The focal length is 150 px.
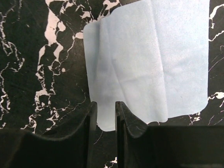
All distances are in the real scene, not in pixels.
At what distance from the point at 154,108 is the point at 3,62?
17.3cm

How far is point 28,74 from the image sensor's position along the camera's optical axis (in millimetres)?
164

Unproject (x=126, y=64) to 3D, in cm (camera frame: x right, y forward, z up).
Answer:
(1.5, 15.7, 2.0)

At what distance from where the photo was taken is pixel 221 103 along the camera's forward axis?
0.178 meters

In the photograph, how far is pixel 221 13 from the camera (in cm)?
13.5

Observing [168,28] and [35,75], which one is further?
[35,75]

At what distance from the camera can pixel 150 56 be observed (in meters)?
0.153

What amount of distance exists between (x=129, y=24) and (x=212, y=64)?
9.5 cm

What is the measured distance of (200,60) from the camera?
0.507 ft

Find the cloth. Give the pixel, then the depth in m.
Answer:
(152, 58), 0.154 m

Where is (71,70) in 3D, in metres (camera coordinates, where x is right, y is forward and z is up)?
(-0.043, 0.161, 0.014)

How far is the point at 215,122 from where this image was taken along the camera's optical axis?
192 mm

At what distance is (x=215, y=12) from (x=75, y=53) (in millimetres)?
134

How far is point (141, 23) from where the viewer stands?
14.0cm

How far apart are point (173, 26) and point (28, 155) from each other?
0.148m

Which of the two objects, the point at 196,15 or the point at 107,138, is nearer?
the point at 196,15

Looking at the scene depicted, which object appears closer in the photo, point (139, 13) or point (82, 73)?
point (139, 13)

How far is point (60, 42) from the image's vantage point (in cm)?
14.8
